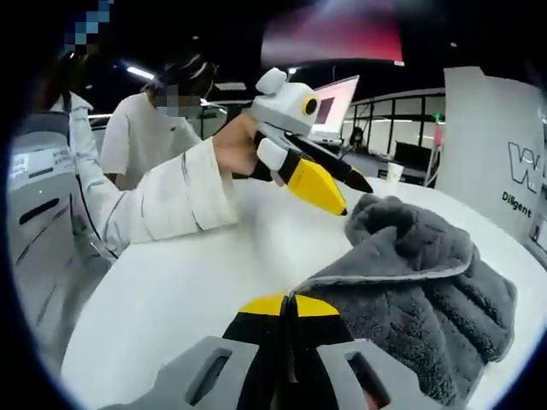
The range from the camera to the point at (243, 275) is 16 cm.
As far as I can tell, the person at (158, 137) is 60 cm from the camera.
Comparing how far the point at (142, 257) and the point at (414, 122) are from the camera, the farther is the point at (414, 122).
As for the point at (280, 114) and the point at (183, 121), the farther away is the point at (183, 121).
The actual distance between the person at (158, 137) and the point at (414, 122) is close to 431 cm.
